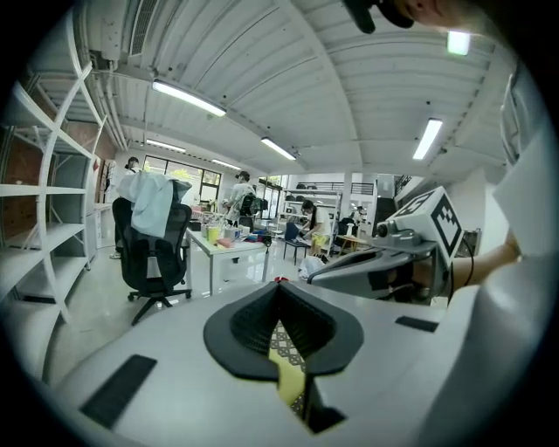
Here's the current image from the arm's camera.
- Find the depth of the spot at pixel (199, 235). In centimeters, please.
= 96
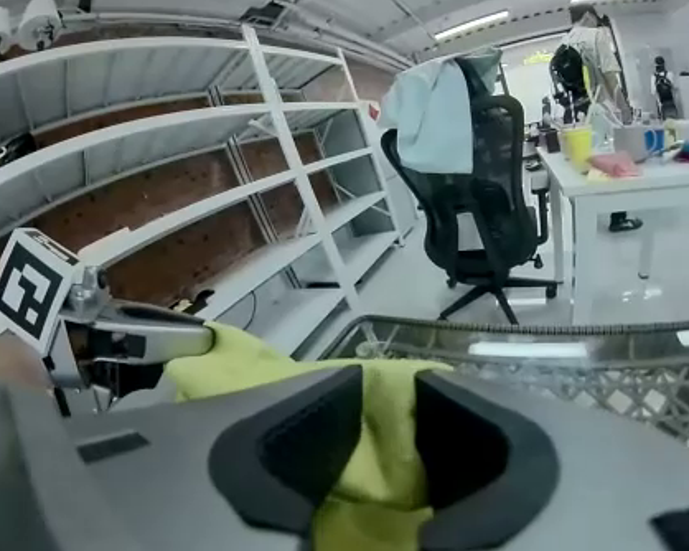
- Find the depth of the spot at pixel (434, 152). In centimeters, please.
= 64
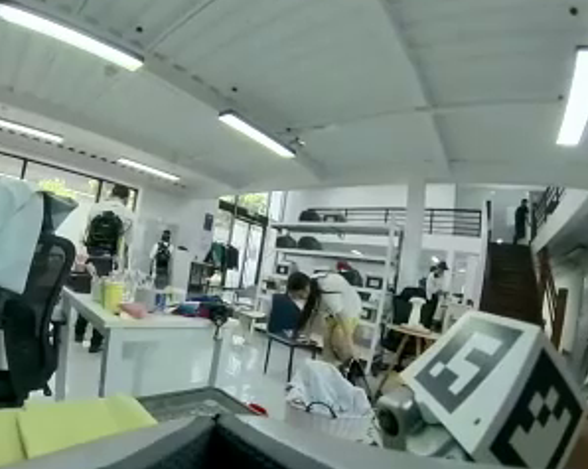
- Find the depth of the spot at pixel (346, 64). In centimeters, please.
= 255
